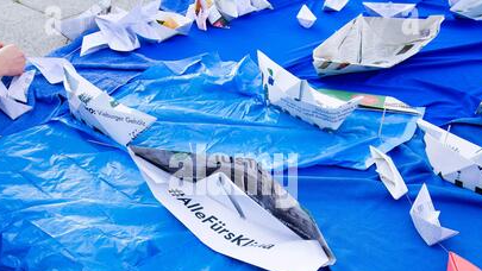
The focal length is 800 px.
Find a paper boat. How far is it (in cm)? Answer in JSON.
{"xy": [236, 209], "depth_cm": 136.9}
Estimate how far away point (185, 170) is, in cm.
139.4
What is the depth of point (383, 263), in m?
1.342
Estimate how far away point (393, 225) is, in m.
1.407
